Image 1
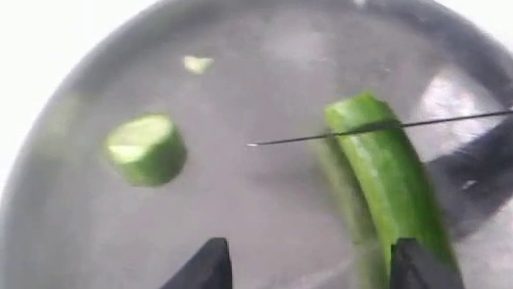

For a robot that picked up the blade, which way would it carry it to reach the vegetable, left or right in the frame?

Left

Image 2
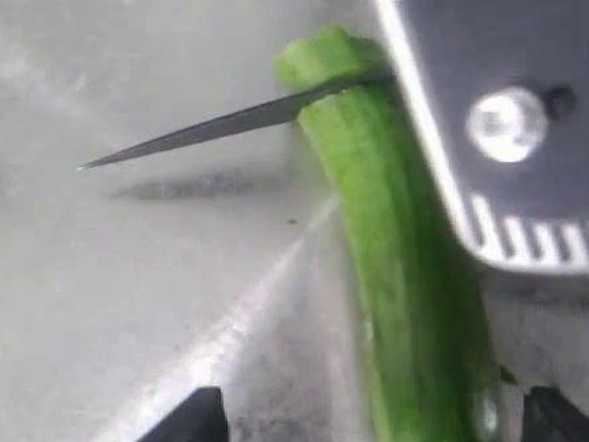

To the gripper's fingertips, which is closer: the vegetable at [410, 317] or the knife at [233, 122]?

The vegetable

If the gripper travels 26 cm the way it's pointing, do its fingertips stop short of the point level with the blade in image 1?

No

